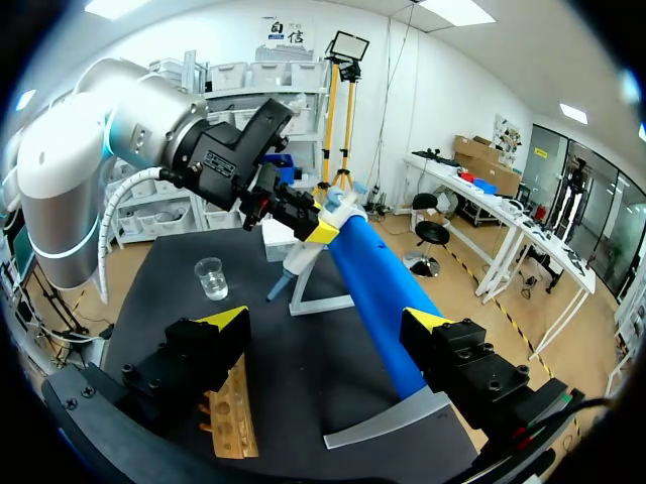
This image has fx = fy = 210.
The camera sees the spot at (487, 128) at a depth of 102.0in.
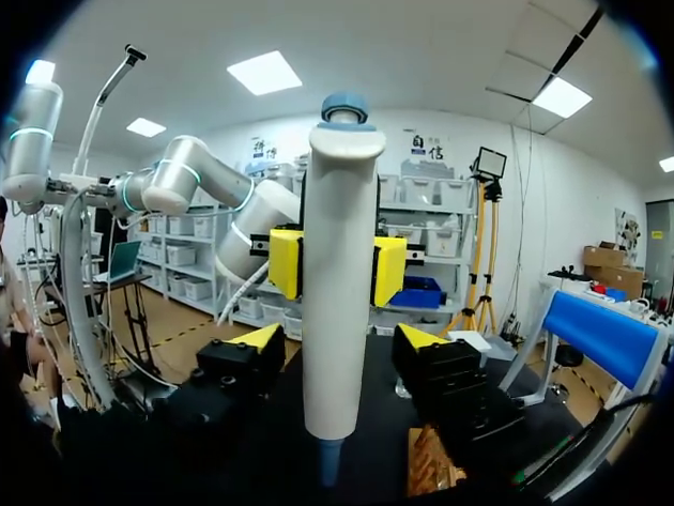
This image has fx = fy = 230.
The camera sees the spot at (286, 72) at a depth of 63.0in.
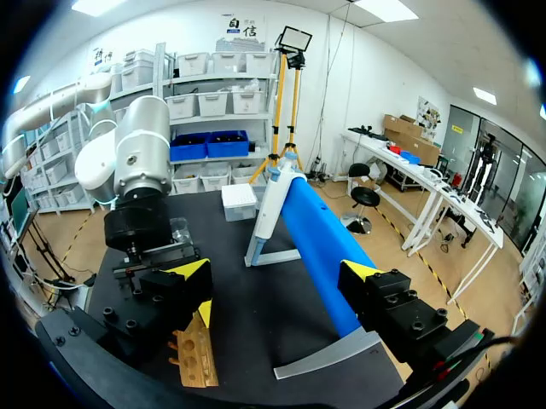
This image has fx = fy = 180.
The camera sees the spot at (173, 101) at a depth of 49.9in.
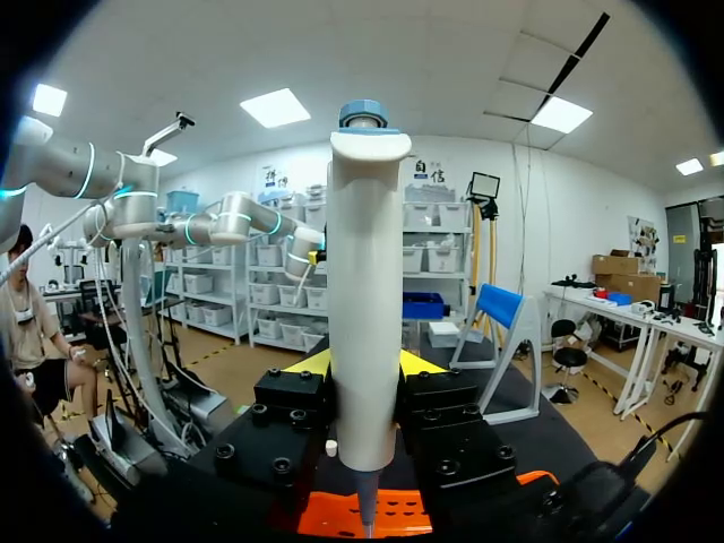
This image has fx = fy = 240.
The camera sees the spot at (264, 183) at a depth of 118.2in.
